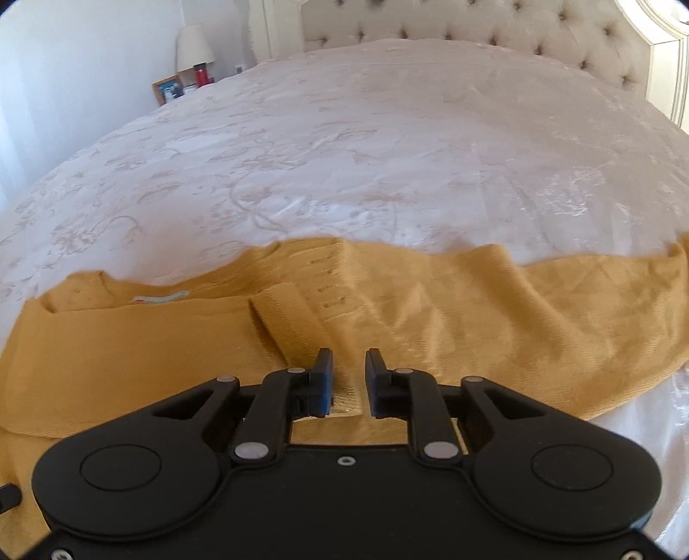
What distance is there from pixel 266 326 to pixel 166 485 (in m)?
0.143

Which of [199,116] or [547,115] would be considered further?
[199,116]

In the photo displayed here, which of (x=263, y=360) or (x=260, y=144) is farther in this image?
(x=260, y=144)

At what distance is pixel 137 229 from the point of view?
0.293 metres

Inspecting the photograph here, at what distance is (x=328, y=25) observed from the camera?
92.3 centimetres

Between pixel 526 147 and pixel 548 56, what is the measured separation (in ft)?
2.411

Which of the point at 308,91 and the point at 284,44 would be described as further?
the point at 284,44

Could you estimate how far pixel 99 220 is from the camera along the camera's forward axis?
0.324 meters

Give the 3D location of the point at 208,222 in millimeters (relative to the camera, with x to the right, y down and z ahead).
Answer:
(-137, -61, 288)

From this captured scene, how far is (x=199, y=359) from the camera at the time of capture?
17.6cm

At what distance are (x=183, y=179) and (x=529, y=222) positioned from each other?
40.5 cm

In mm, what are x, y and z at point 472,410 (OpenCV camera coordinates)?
(33, 33, 76)

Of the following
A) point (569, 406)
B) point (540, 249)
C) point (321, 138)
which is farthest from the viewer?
point (321, 138)

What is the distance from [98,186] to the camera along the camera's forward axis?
0.411m

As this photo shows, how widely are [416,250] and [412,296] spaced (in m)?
0.051

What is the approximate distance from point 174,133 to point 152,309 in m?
0.521

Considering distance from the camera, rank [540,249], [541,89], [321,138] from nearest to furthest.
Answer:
[540,249] → [321,138] → [541,89]

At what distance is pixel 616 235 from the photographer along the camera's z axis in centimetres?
23.3

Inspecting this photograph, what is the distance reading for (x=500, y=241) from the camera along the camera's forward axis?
0.243 m

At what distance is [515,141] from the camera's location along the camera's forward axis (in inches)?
15.35

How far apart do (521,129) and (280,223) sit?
42.1 centimetres

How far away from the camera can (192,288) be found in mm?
223

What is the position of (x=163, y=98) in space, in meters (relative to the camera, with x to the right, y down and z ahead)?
(-0.929, -0.938, 1.219)
